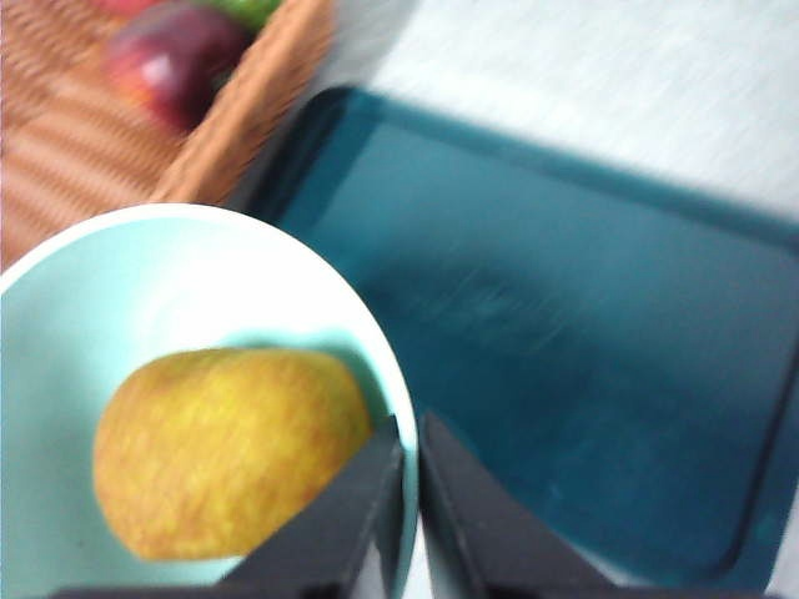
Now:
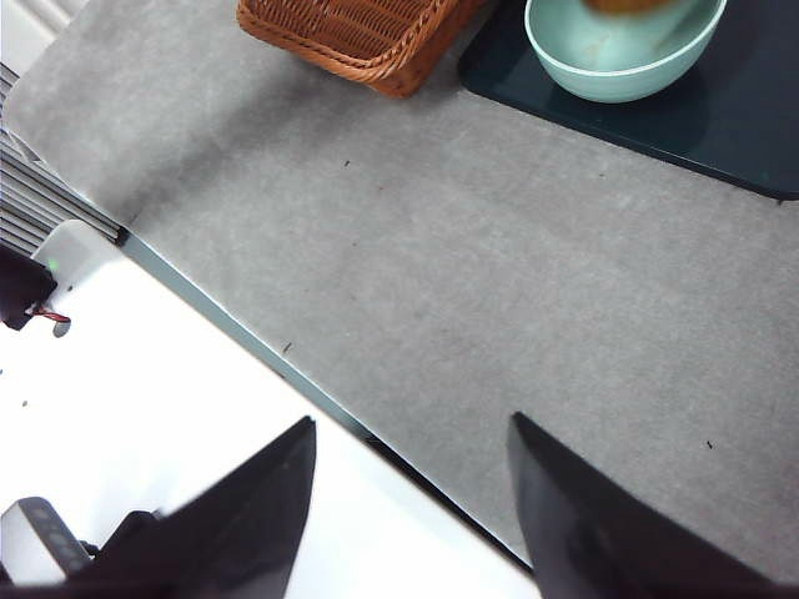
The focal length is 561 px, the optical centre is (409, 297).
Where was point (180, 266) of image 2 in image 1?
out of view
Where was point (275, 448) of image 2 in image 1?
on the gripper
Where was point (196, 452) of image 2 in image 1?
out of view
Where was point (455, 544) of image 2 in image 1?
out of view
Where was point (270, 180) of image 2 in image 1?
out of view
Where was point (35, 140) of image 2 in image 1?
out of view
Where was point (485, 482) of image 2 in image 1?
out of view
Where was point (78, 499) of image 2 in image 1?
out of view
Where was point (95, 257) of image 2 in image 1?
out of view
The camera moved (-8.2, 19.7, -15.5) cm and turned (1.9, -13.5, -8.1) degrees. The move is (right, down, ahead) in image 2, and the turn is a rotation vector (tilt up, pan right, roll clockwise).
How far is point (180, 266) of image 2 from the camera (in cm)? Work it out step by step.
Match in image 1: out of view, so can't triangulate
Estimated depth ≈ 46.9 cm
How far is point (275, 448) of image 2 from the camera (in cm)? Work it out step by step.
Match in image 1: it moves with the camera, so can't triangulate
Estimated depth ≈ 10.4 cm
